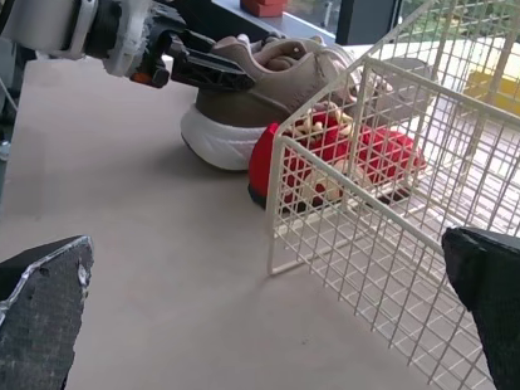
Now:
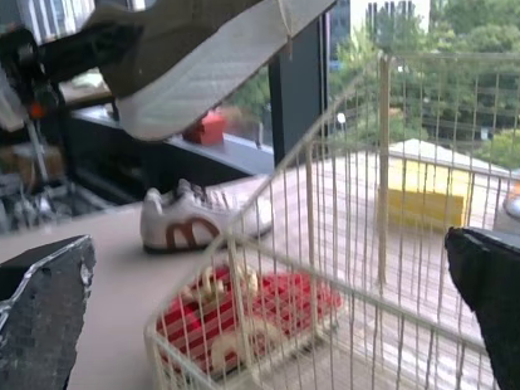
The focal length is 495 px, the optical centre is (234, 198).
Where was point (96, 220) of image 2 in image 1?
hidden
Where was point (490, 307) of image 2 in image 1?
on the gripper
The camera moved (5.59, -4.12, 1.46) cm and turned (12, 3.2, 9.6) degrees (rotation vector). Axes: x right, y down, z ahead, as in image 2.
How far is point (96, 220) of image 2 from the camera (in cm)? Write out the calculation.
Same point in image 1: hidden, so can't triangulate
Depth ≈ 62.7 cm
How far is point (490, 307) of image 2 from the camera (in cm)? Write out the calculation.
Same point in image 1: it moves with the camera, so can't triangulate
Depth ≈ 8.8 cm
